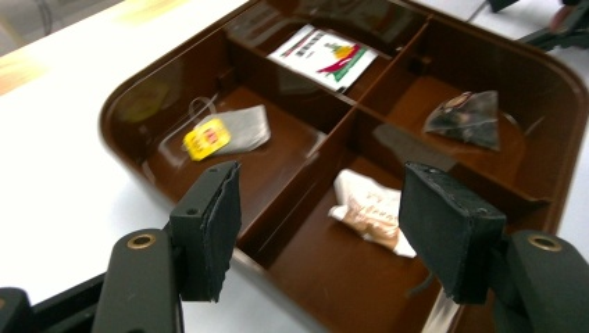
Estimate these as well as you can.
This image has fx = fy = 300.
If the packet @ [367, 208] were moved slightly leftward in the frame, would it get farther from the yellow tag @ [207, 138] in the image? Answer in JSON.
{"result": "no"}
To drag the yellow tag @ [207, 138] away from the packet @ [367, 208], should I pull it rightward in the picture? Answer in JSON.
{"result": "no"}
